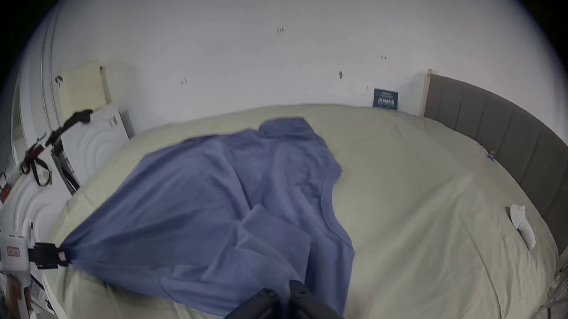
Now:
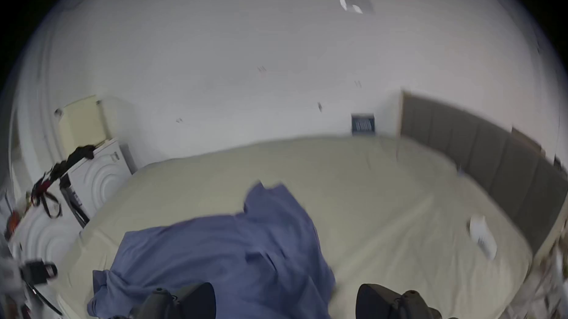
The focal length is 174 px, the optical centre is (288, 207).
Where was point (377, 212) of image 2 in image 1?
[419, 178]
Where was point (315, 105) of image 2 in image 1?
[335, 73]
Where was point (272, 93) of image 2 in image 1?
[289, 56]
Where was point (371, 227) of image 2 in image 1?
[417, 194]
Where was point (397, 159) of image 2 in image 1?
[426, 134]
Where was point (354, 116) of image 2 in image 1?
[377, 91]
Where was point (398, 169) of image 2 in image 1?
[430, 142]
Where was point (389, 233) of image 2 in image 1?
[438, 203]
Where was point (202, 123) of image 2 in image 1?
[208, 85]
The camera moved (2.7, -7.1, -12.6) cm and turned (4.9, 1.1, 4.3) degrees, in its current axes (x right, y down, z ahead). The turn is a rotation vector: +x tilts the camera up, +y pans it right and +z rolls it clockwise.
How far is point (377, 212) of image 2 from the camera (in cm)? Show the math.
In image 1: (419, 178)
Lens distortion: too large to triangulate
Depth by eye: about 43.6 cm
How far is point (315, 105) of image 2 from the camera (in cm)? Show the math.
In image 1: (335, 73)
Lens distortion: too large to triangulate
Depth by eye: about 98.7 cm
